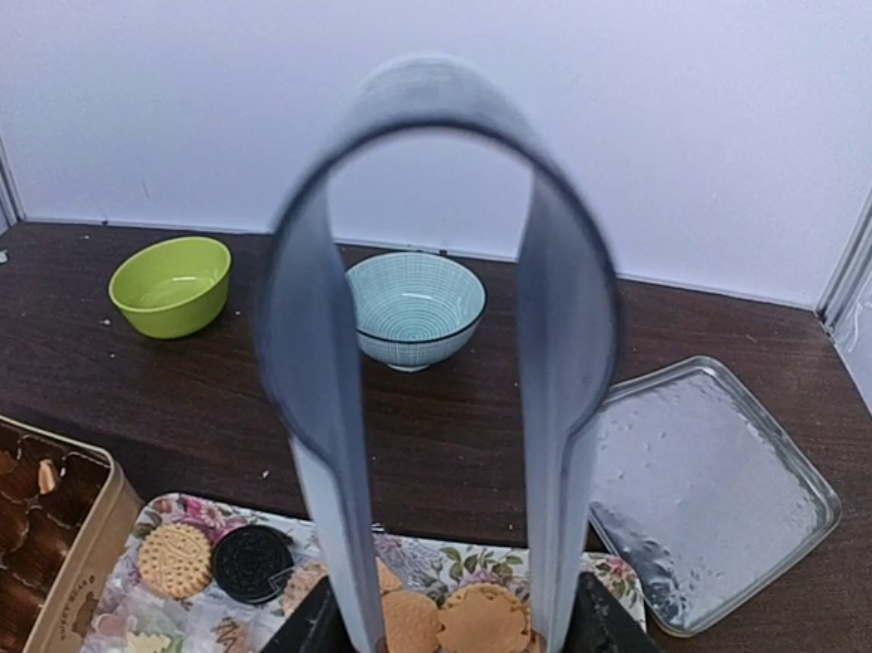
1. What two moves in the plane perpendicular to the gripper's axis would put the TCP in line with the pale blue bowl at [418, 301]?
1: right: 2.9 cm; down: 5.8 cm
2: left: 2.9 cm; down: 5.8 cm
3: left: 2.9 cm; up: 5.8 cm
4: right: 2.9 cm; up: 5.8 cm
2
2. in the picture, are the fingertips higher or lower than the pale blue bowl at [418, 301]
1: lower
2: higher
1
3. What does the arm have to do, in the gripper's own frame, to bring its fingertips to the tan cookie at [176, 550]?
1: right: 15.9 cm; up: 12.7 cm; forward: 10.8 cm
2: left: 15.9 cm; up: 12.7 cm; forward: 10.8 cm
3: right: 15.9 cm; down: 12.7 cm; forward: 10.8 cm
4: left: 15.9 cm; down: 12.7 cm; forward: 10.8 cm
4
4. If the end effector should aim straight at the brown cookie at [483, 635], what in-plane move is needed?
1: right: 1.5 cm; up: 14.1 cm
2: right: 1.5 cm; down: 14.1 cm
2
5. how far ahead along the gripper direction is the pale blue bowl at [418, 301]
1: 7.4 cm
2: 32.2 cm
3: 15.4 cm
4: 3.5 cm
2
